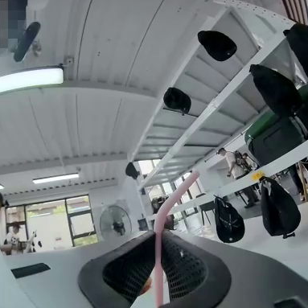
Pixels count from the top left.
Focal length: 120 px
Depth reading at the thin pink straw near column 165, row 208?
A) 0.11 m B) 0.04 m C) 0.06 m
A
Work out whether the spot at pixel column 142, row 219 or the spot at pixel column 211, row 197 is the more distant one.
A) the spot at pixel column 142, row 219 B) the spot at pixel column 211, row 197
A
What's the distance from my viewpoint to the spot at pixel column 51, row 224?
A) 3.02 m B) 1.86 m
A
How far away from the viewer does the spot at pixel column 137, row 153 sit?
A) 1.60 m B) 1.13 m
A
